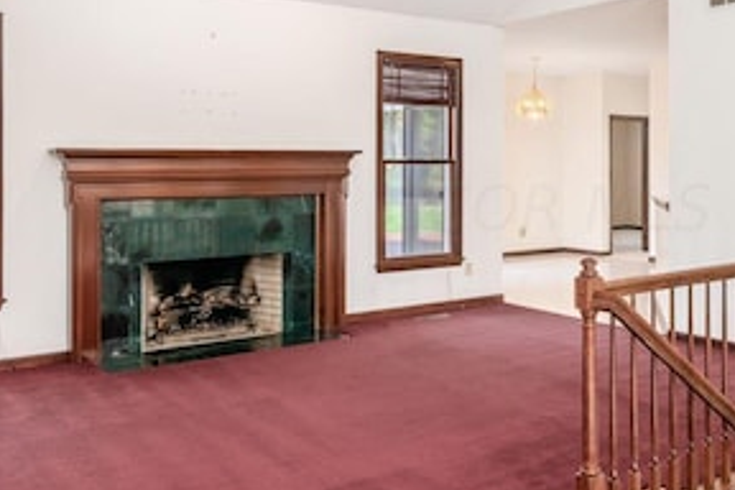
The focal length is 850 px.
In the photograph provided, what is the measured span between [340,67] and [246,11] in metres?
0.90

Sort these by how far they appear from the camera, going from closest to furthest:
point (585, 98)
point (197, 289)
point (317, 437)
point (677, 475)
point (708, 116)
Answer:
point (677, 475), point (317, 437), point (708, 116), point (197, 289), point (585, 98)

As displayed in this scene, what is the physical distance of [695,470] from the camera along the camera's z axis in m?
3.29

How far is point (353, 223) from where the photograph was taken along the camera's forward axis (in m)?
7.55

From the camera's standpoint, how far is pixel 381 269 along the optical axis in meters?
7.69

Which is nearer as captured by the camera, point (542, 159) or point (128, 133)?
point (128, 133)

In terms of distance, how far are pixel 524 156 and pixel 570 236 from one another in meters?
1.42

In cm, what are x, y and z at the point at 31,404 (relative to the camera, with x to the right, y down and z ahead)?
(-186, 90, 546)

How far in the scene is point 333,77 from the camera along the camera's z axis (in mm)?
7391

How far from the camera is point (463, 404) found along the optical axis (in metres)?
4.93

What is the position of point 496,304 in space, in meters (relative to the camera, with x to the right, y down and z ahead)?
(1.26, 0.58, 8.19)

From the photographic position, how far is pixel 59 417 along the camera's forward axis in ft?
17.0

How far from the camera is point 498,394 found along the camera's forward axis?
16.7 ft

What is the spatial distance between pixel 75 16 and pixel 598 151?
25.0ft

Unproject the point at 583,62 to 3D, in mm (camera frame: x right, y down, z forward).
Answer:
(2835, -2412, 10844)

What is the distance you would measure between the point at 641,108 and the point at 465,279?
5.60m

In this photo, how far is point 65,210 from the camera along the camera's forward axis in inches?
253

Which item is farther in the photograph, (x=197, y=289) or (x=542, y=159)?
(x=542, y=159)

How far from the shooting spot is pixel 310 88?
729 centimetres

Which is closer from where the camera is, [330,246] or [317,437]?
[317,437]

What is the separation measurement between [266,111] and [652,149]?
218 inches

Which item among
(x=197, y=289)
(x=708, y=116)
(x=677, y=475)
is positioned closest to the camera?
(x=677, y=475)

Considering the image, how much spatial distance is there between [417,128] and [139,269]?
2.70 metres
